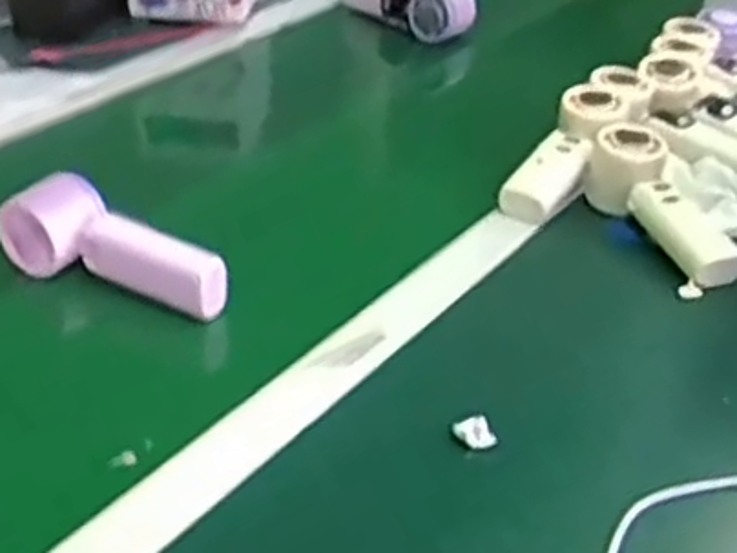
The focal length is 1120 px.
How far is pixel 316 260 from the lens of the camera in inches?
57.07

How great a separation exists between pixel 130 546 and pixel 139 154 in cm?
82.8

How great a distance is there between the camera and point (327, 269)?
4.765 feet

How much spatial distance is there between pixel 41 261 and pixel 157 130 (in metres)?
0.554

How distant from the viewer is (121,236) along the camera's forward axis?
2.454ft

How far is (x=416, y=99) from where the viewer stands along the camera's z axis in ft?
4.622

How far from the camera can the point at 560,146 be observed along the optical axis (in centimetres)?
91.1

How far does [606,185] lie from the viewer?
0.876 metres

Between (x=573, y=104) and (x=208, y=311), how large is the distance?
1.258ft

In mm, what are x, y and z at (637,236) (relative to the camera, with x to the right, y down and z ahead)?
(200, -29, 834)

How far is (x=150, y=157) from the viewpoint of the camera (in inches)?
51.50

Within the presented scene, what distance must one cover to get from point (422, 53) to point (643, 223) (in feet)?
1.530

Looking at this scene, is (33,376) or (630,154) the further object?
(630,154)

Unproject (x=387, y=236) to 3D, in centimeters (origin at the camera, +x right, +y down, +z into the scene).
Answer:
(2.5, -5.1, 147.9)

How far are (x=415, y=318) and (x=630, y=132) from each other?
267 millimetres

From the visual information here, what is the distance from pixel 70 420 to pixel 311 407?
20.0 cm

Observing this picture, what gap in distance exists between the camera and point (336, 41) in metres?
1.369

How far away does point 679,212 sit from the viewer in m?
0.828

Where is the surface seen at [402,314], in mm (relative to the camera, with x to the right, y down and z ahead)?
(22, 26, 736)
